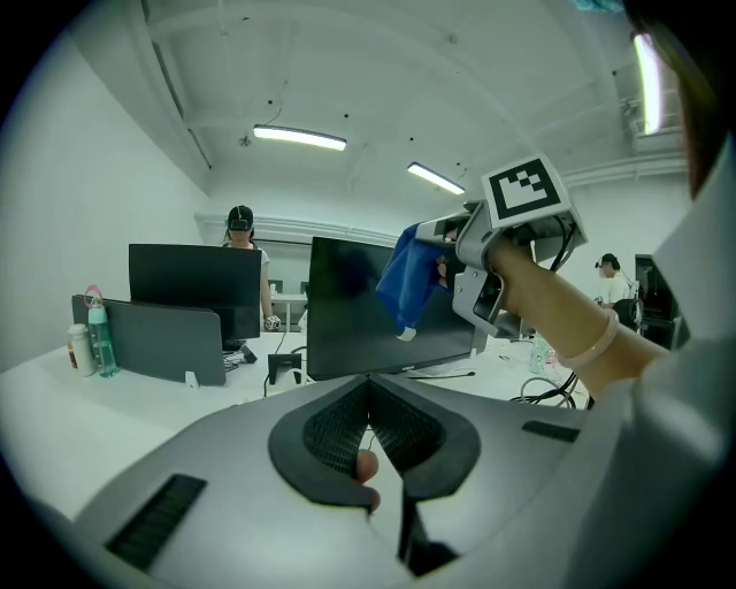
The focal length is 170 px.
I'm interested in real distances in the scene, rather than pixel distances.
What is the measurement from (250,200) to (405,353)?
3478 mm

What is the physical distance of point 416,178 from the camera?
3.003 m

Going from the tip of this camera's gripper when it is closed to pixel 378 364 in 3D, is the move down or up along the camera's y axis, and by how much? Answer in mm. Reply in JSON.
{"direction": "down", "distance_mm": 148}

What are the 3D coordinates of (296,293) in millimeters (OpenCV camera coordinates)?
(-1438, 13, 3394)

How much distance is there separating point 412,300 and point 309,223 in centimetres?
307.1

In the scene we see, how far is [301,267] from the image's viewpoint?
11.136 feet

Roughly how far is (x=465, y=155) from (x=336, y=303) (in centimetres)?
348.1

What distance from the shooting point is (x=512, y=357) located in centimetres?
77.7

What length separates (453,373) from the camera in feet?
2.155

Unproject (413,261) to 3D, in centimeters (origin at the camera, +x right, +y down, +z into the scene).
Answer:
(6.3, -4.3, 22.8)

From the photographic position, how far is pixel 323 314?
15.83 inches

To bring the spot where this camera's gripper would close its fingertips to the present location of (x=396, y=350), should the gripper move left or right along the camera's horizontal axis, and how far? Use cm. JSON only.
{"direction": "right", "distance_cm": 7.8}

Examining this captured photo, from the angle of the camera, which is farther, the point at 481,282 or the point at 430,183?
the point at 430,183

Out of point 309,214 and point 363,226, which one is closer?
point 309,214

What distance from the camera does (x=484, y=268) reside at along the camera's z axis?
0.142 metres

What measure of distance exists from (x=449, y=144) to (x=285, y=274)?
3.746 meters

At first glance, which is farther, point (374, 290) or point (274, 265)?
point (274, 265)

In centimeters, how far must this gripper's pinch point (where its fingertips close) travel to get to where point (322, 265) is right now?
32.0

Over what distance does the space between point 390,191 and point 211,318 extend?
382.9 cm

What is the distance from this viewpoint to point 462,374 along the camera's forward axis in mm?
645

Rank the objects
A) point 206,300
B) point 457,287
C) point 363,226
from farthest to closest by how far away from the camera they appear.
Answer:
point 363,226 > point 206,300 > point 457,287

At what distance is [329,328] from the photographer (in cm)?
41.1

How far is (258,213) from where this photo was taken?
258.3 cm

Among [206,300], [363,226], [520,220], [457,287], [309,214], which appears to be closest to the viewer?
[520,220]

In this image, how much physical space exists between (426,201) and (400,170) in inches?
45.28

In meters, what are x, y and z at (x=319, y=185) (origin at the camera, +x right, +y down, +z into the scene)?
(-0.886, -2.007, 2.877)

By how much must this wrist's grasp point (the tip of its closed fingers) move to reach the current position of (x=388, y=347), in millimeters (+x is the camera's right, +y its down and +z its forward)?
(52, 101, 366)
